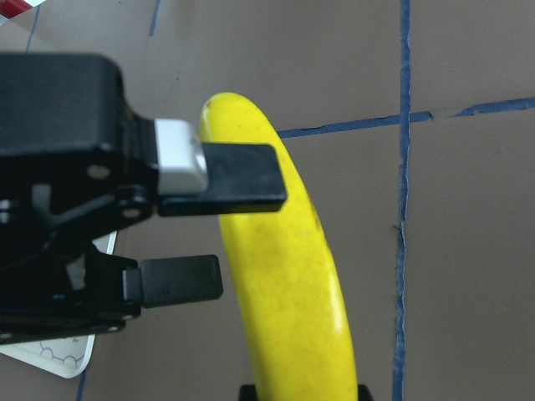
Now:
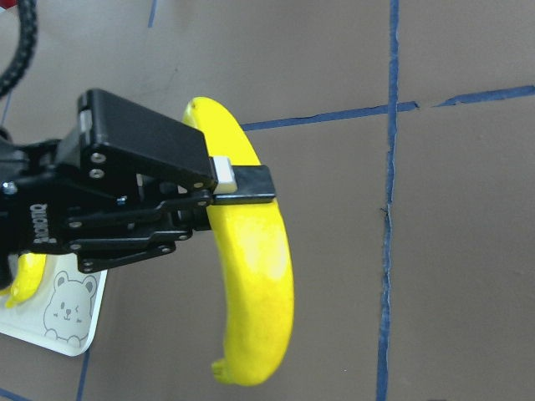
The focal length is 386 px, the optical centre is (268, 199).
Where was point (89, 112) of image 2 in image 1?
moved
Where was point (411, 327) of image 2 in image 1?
[428, 357]
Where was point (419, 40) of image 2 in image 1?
[432, 46]
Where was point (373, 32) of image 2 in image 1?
[383, 38]
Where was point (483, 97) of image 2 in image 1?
[504, 106]
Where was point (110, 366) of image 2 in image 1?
[107, 390]
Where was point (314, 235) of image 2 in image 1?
hidden
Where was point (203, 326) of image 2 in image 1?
[204, 349]
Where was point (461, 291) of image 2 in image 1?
[483, 318]
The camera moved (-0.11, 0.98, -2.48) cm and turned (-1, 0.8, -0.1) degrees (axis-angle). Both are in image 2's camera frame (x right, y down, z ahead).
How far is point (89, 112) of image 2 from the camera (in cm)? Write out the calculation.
In image 1: it moved, so can't triangulate
Depth ≈ 16.3 cm
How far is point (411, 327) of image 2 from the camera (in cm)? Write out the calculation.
In image 1: (428, 357)
Lens distortion: small
With the camera's turn undone = (428, 357) rotated by (1, -0.8, 0.1) degrees = (420, 349)
Disparity in y = 349 - 327 = 22 px
Pixels from centre = 349 - 199 = 150 px
Depth = (focal length * move down - pixels from centre * move ahead) / disparity = (386 * 0.98 - 150 * (-2.48)) / 22 = (378.28 - (-372)) / 22 = 750.28 / 22 = 34.1 cm
